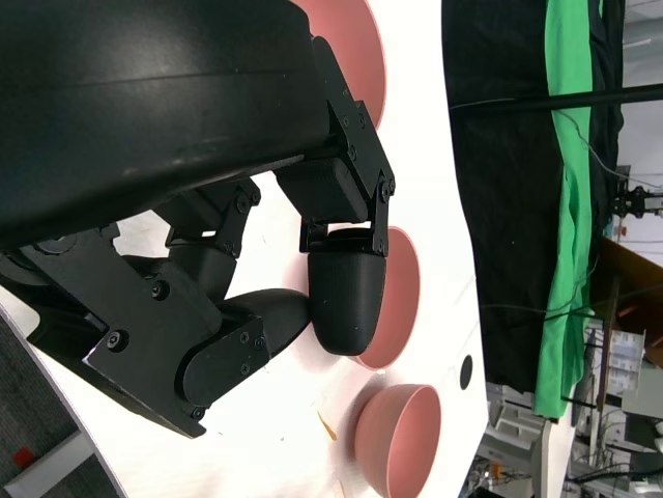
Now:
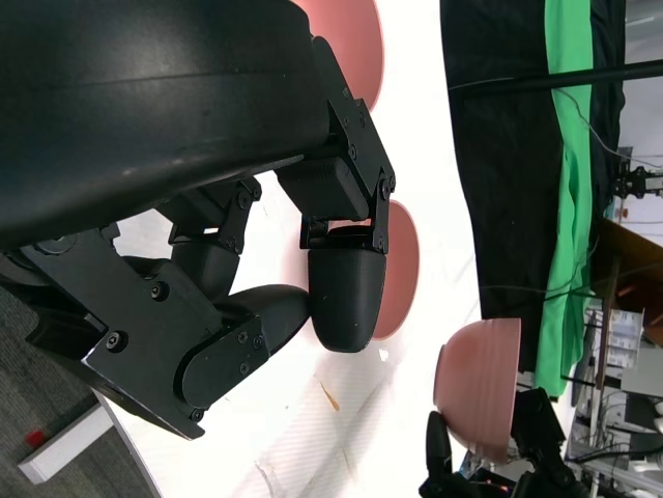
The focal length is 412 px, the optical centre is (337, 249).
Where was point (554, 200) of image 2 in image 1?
[554, 220]
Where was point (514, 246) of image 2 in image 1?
[514, 265]
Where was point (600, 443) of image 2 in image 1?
[600, 462]
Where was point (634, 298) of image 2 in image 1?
[634, 316]
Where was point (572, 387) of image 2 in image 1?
[572, 408]
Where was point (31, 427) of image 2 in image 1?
[19, 447]
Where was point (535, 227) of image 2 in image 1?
[535, 247]
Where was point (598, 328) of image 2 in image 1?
[598, 347]
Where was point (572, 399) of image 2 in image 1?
[572, 420]
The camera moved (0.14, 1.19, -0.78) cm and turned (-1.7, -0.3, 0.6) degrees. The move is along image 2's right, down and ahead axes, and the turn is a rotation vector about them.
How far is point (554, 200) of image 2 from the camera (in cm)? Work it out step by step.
In image 1: (554, 220)
Lens distortion: small
Corrected for the turn = (554, 220) rotated by (1.7, 0.3, -0.6) degrees = (557, 205)
Parallax in y = 205 - 200 = 5 px, too small to triangulate
Depth ≈ 82.9 cm
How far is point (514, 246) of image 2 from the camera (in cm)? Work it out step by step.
In image 1: (514, 265)
Lens distortion: small
Corrected for the turn = (514, 265) rotated by (1.7, 0.3, -0.6) degrees = (517, 251)
Parallax in y = 251 - 246 = 5 px, too small to triangulate
Depth ≈ 92.6 cm
